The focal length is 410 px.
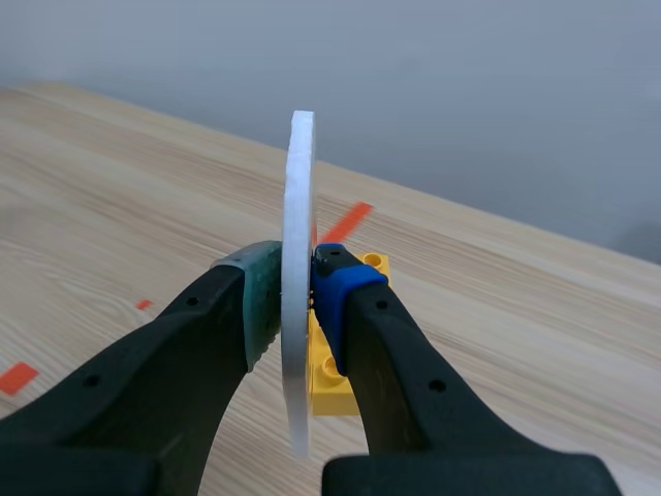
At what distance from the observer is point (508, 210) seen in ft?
3.608

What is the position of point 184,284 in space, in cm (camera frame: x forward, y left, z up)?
(33.8, 12.8, -3.3)

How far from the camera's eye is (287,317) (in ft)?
0.289

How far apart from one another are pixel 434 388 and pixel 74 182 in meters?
0.506

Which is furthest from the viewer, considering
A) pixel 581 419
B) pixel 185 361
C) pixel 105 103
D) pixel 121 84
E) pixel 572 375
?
pixel 121 84

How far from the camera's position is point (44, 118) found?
1.897 ft

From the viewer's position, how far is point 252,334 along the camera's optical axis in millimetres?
100

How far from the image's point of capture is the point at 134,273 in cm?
34.4

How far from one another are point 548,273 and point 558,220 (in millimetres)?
929

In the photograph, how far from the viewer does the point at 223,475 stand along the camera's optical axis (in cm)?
22.3

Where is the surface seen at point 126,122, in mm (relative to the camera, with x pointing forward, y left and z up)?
(583, 307, 180)

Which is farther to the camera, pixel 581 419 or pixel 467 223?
pixel 467 223

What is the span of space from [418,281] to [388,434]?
29.6cm

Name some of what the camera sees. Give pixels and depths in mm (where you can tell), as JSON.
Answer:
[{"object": "disc", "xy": [301, 206], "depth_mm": 89}, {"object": "yellow plastic building brick", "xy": [328, 383]}]

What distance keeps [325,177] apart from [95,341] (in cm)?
30.3

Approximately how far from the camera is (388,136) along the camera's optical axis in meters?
0.912

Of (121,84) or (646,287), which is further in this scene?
(121,84)

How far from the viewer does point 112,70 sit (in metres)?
0.735
